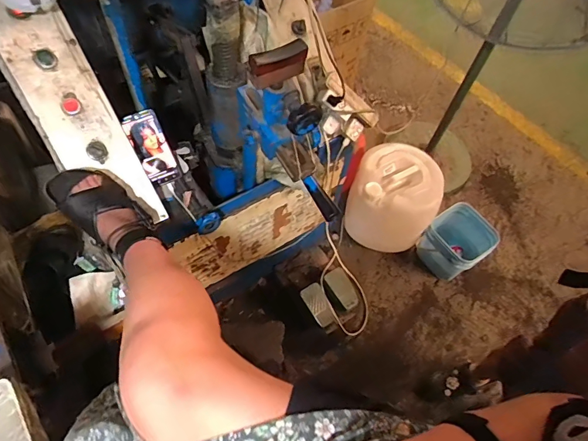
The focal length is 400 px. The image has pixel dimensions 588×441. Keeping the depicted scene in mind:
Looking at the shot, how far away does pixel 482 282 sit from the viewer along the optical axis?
155.0 centimetres

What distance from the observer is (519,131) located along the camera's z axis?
6.669 ft

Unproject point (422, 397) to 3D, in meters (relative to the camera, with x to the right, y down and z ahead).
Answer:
(0.415, 0.571, 1.274)

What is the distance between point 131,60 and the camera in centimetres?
75.1

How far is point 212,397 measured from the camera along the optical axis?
376mm

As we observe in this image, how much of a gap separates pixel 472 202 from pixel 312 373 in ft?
3.613

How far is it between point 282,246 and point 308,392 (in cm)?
48.2

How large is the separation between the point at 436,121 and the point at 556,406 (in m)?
1.867

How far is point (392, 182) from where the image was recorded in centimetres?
139.3

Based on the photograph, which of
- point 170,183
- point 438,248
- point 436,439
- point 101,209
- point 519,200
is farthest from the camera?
point 519,200

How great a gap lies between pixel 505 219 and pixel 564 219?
318 millimetres

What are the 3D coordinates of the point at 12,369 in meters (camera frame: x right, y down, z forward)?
(-0.432, 0.229, 0.616)

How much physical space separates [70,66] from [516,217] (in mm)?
1726

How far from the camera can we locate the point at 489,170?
1.858m

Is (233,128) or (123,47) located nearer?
(123,47)

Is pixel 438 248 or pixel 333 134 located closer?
pixel 333 134

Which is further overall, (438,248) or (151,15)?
(438,248)

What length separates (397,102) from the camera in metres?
2.045

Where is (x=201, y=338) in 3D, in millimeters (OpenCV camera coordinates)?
(-96, 123, 416)

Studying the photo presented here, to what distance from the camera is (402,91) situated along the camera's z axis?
2.134 m

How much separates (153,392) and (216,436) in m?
0.070

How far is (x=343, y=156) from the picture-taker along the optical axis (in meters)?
1.063

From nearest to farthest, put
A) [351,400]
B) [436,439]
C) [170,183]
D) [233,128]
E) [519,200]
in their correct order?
[436,439]
[233,128]
[170,183]
[351,400]
[519,200]
